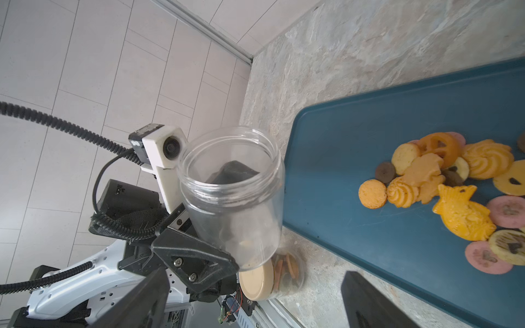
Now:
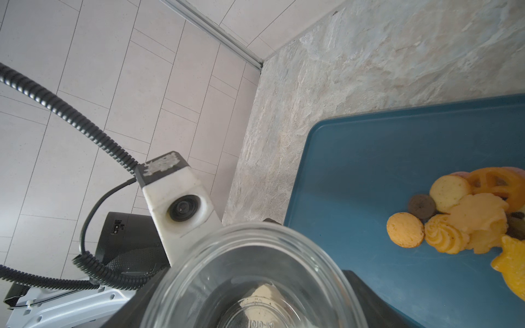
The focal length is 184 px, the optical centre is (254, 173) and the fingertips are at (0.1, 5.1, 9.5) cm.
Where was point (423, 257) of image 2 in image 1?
[387, 214]
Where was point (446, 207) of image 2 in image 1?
[402, 170]
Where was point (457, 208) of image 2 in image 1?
[409, 169]
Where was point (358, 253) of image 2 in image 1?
[336, 220]
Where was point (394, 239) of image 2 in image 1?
[364, 203]
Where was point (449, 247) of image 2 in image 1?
[404, 202]
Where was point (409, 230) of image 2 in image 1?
[375, 193]
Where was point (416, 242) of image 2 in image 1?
[381, 202]
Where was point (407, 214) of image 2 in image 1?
[374, 180]
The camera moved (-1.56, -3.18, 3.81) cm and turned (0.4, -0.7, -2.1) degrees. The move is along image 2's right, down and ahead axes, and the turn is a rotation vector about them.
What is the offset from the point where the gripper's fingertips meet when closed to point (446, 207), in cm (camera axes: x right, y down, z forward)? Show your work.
Match in image 1: (402, 170)
Lens distortion: small
Corrected for the turn = (402, 170) rotated by (-0.4, 0.7, 2.1) degrees = (406, 177)
Disparity in x = 406 - 446 = -40 px
Pixels from centre = 406 - 254 = 152 px
Depth = (focal length * move right - pixels from centre * move ahead) / disparity = (184 * (-1.56) - 152 * 3.81) / (-40) = (-287.04 - 579.12) / (-40) = -866.16 / (-40) = 21.7 cm
Right of the camera ≈ 22.7 cm
Down from the camera ≈ 3.7 cm
From the fingertips = (right, down, depth) - fingertips = (22.7, 3.7, 21.7) - (0.1, 5.1, 9.5) = (22.6, -1.4, 12.2) cm
Would the fingertips close on that exact spot? no
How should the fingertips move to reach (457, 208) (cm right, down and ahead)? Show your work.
Match in image 1: (409, 169)
Lens distortion: small
Corrected for the turn = (409, 169) rotated by (-0.4, 0.7, 2.1) degrees = (413, 176)
Disparity in x = 413 - 457 = -44 px
Pixels from centre = 413 - 254 = 159 px
Depth = (focal length * move right - pixels from centre * move ahead) / disparity = (184 * (-1.56) - 159 * 3.81) / (-44) = (-287.04 - 605.79) / (-44) = -892.83 / (-44) = 20.3 cm
Right of the camera ≈ 22.5 cm
Down from the camera ≈ 3.5 cm
From the fingertips = (right, down, depth) - fingertips = (22.5, 3.5, 20.3) - (0.1, 5.1, 9.5) = (22.4, -1.6, 10.8) cm
Would the fingertips close on that exact spot? no
